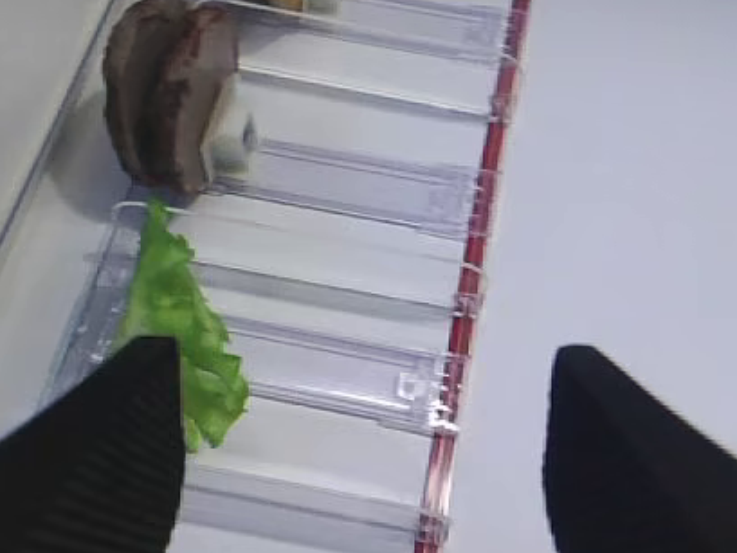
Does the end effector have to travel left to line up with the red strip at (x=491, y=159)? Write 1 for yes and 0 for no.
0
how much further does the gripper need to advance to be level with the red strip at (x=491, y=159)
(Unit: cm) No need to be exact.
34
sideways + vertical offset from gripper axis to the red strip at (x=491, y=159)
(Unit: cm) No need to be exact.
6 right, then 8 down
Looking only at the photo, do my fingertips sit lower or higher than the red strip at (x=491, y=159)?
lower
